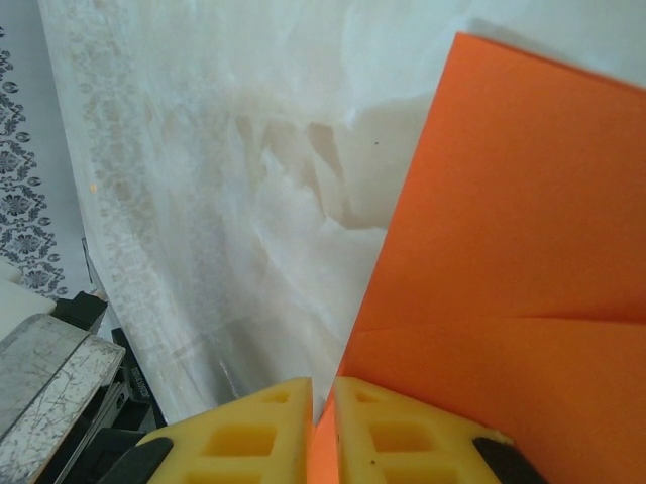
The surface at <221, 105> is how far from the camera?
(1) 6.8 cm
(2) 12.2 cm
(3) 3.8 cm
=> 2
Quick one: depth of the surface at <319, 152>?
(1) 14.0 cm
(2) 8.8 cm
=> 2
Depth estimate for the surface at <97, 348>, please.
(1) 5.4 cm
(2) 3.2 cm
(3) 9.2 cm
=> 3
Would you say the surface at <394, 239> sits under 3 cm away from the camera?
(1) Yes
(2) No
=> 2
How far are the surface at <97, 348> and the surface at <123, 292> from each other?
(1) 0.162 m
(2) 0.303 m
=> 2
